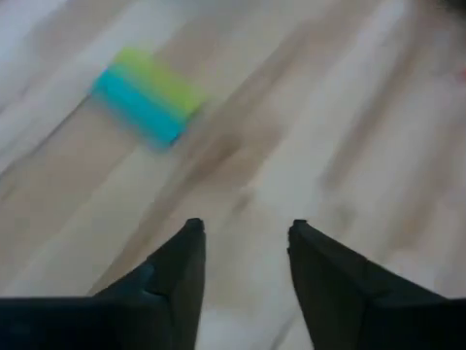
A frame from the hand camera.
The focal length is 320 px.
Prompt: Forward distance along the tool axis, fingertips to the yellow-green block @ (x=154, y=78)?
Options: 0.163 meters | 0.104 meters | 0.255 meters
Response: 0.163 meters

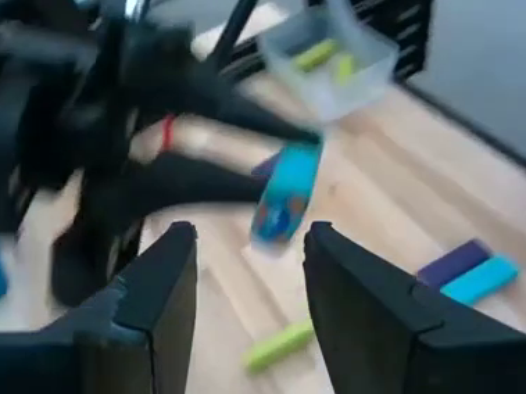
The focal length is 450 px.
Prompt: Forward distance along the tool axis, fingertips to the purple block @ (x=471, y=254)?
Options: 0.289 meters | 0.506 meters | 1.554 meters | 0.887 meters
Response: 0.289 meters

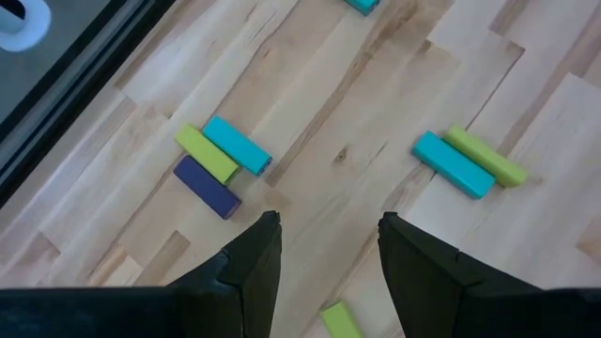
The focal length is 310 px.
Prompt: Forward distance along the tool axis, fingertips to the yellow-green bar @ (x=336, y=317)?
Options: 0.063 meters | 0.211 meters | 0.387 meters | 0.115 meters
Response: 0.115 meters

